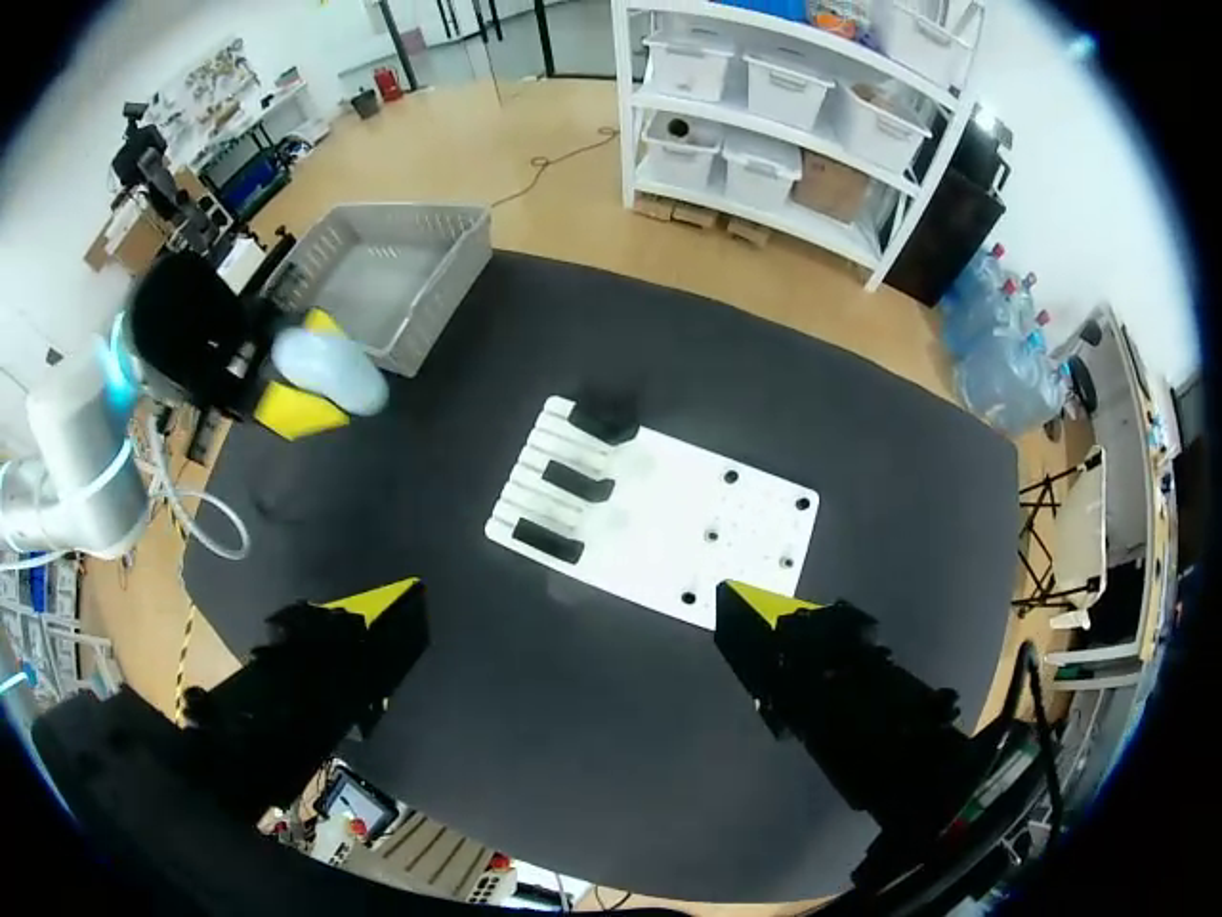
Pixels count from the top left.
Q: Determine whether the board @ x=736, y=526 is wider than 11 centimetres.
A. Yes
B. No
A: A
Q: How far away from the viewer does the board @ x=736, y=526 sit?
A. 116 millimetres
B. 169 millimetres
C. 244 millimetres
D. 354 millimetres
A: D
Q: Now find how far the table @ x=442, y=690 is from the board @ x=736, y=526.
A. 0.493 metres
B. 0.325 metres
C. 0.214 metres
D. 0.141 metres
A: B
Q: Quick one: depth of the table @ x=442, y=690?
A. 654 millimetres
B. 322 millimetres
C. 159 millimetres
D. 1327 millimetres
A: B
